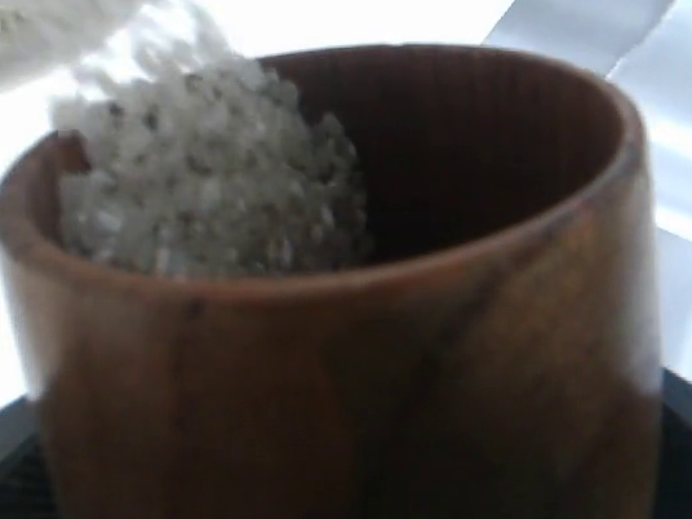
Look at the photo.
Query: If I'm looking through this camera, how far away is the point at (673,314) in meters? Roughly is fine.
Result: approximately 0.65 m
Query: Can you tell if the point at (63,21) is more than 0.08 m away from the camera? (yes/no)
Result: yes
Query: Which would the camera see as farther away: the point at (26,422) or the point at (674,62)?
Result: the point at (674,62)
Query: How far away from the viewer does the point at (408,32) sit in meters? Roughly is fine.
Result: approximately 0.39 m
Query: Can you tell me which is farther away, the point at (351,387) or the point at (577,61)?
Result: the point at (577,61)
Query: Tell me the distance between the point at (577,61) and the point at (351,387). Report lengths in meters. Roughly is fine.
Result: approximately 0.70 m
